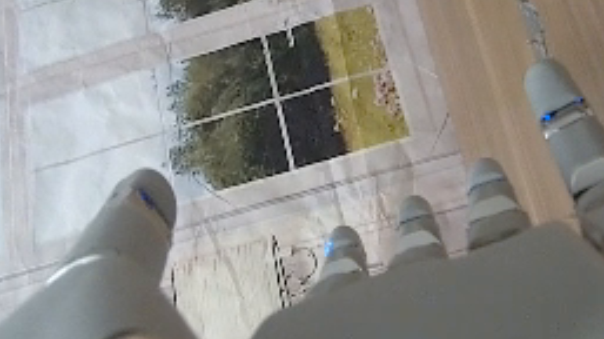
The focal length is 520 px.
If I'm looking through this camera, how far away is the spot at (365, 24) in millimeters? Just the number.
568
Give me the direct distance from the spot at (457, 121) to the spot at (360, 104). Give it in millimeters. Just the number.
101
need distance the spot at (222, 248) to the spot at (365, 24)
Give it in millimeters. Just the number.
268
